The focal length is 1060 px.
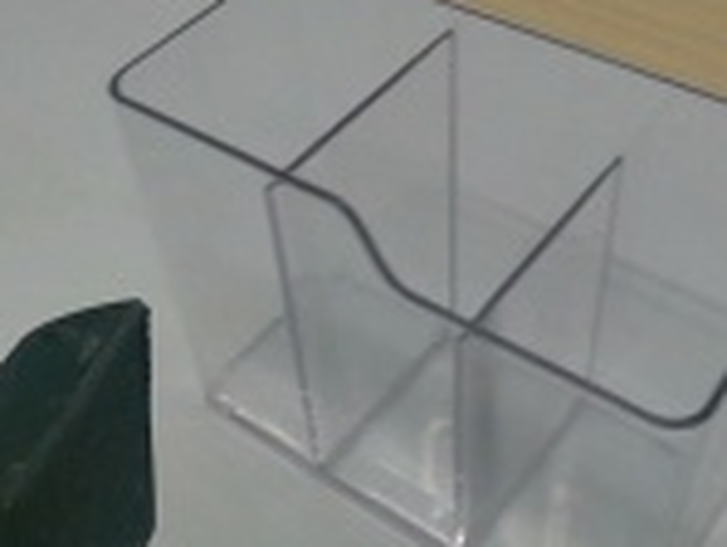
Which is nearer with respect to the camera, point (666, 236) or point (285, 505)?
point (666, 236)

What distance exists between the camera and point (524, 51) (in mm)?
216

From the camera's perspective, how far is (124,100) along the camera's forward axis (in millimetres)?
207

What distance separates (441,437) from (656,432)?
2.19 inches

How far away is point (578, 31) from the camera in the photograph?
0.421 meters

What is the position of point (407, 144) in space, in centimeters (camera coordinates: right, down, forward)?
(1.0, -2.8, 22.8)

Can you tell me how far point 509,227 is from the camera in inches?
9.56

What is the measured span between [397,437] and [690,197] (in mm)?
77

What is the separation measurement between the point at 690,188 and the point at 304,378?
0.091 metres

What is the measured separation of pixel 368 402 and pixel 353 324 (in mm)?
26

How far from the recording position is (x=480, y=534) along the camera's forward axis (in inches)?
9.11

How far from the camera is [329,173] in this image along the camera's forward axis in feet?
0.690

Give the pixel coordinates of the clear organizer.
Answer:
(480, 315)

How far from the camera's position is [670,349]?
21.9 cm

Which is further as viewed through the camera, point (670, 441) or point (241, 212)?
point (241, 212)

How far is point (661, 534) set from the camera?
0.187 m

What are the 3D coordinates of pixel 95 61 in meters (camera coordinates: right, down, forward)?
(-0.099, -0.078, 0.394)

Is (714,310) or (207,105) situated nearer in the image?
(714,310)
